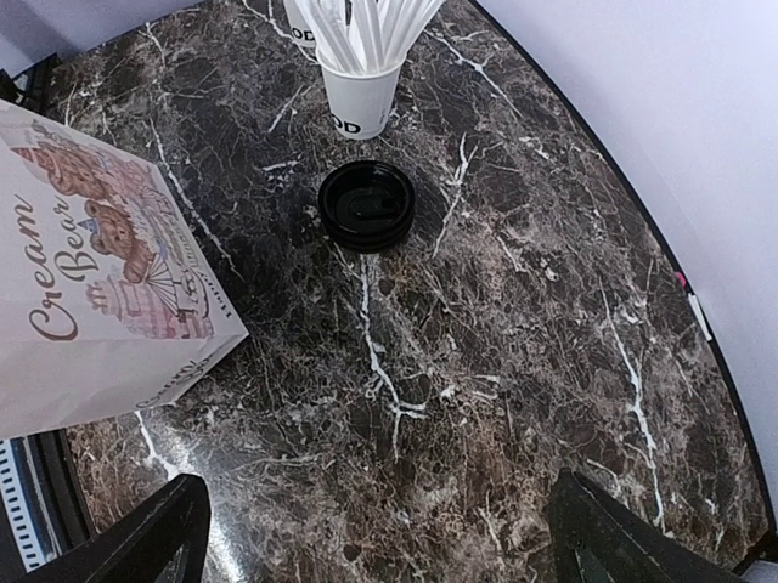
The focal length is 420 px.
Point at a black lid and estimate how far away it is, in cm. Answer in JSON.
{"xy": [366, 197], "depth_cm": 39.4}
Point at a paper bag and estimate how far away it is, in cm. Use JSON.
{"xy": [117, 315], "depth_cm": 22.3}
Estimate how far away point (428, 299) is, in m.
0.394
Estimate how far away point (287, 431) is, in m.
0.348
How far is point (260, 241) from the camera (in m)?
0.405
